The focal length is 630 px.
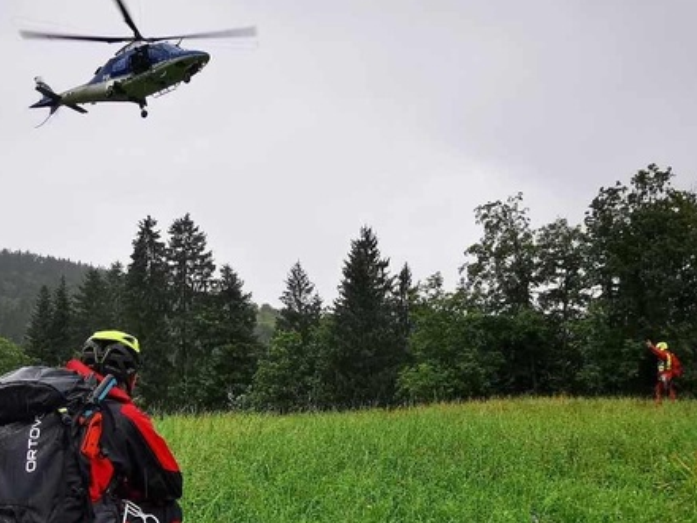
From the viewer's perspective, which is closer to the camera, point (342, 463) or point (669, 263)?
point (342, 463)

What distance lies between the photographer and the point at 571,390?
34793 millimetres

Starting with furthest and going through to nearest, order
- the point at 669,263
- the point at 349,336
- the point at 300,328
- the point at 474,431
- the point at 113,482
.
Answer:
1. the point at 300,328
2. the point at 349,336
3. the point at 669,263
4. the point at 474,431
5. the point at 113,482

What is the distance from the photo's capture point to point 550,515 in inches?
287

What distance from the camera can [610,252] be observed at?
3414 cm

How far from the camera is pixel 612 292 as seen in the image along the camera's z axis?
3499 centimetres

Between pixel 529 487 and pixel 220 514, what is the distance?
12.5 ft

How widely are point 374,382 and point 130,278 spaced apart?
1994 cm

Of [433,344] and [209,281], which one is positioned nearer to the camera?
[433,344]

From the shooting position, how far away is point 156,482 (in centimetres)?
392

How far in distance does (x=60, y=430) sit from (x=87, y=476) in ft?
0.94

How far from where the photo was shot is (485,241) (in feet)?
123

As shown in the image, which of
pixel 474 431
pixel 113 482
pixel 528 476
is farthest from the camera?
pixel 474 431

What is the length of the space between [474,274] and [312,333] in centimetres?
1815

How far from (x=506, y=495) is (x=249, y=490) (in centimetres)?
310

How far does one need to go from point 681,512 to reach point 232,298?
147ft

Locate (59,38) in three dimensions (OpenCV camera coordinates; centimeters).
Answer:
(-452, -347, 947)

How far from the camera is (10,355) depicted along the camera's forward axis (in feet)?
183

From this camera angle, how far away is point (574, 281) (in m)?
36.3

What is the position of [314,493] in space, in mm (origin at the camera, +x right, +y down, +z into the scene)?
(-428, 2781, 7917)

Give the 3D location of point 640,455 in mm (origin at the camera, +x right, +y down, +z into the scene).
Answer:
(4346, 2868, 9955)

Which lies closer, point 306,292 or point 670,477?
point 670,477

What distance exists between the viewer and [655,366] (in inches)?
1345
